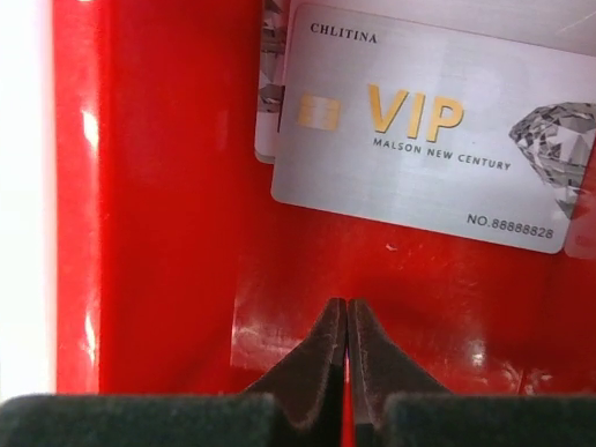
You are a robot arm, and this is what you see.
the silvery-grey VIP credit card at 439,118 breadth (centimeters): 5.4
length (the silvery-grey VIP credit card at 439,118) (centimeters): 8.6
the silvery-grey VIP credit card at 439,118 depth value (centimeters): 13.9
